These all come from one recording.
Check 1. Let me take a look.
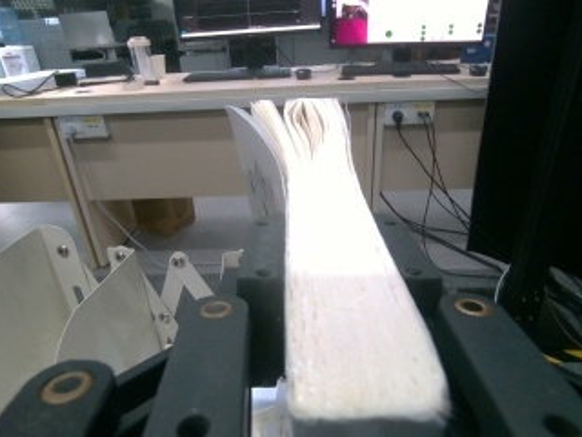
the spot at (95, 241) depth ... 1.66 meters
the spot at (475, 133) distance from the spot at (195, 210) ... 1.42 meters
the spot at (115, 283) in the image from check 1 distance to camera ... 0.26 meters
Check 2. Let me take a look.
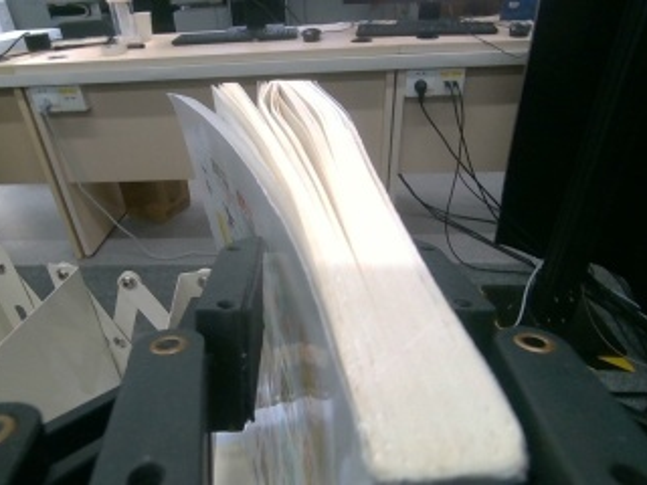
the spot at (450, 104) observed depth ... 1.36 meters
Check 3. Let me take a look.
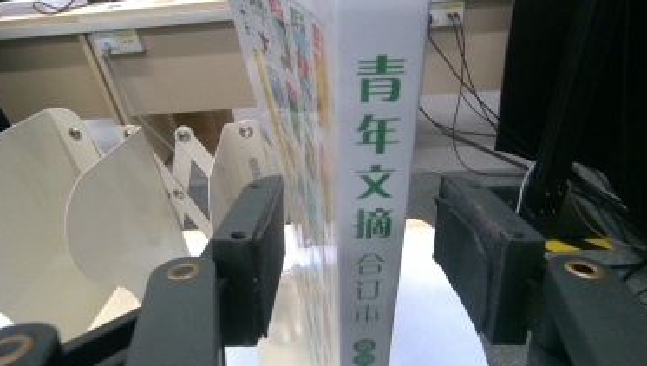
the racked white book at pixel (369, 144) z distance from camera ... 0.08 meters
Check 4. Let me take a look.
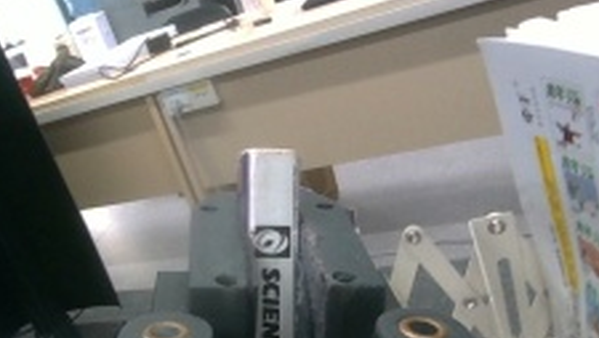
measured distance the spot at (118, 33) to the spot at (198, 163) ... 3.22 meters
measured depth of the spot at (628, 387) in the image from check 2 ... 1.17 meters
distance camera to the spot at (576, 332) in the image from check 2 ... 1.33 meters
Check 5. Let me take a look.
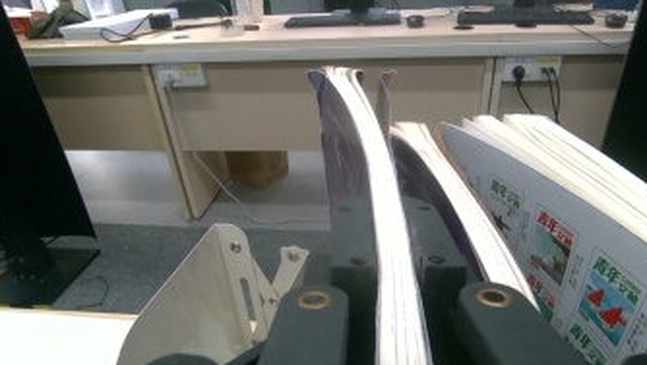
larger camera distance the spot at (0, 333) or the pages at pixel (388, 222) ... the spot at (0, 333)
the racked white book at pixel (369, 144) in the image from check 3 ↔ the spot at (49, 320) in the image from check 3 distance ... 0.32 meters
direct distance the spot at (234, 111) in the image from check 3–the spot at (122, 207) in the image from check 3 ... 1.93 meters
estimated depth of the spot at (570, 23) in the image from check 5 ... 1.36 meters
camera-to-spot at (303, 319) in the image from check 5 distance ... 0.06 meters
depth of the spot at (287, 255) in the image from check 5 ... 0.32 meters
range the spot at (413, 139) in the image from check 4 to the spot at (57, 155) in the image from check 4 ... 1.13 meters
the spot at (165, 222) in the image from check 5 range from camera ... 1.83 meters
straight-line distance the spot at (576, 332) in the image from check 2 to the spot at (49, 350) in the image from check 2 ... 1.42 meters
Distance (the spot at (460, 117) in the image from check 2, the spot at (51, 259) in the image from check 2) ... 1.58 meters
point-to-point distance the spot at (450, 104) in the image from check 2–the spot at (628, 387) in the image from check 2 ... 0.90 meters
